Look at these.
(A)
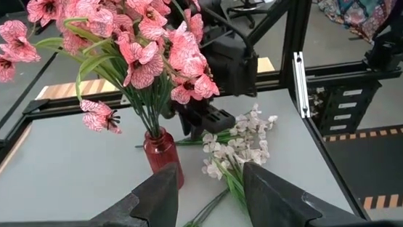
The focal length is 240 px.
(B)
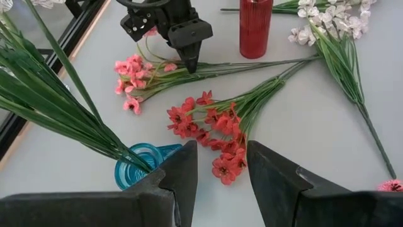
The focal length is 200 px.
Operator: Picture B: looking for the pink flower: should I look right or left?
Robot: right
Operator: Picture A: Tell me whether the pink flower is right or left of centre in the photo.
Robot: left
